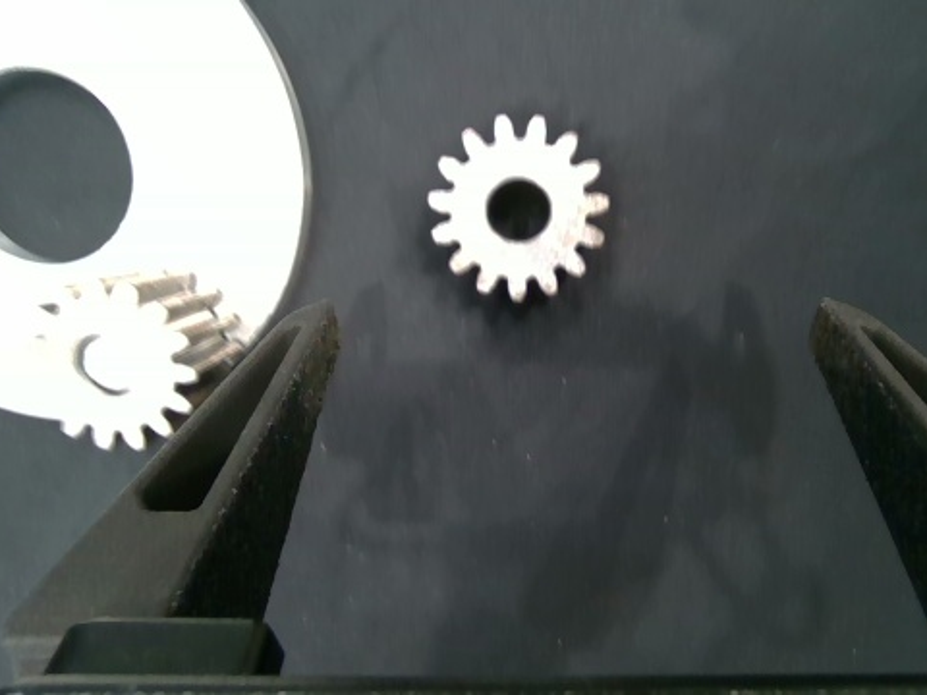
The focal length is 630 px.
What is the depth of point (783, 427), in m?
0.183
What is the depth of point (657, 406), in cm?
18.2
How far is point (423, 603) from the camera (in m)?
0.198
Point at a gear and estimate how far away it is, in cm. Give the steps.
Pixel: (514, 161)
Opposite edges: (435, 209), (605, 209)
Span in the image = 605 − 435 = 170 px
Real span ≈ 4.2 cm
Distance = focal length × real span ÷ span in the image = 630 × 4.2 ÷ 170 = 15.6 cm
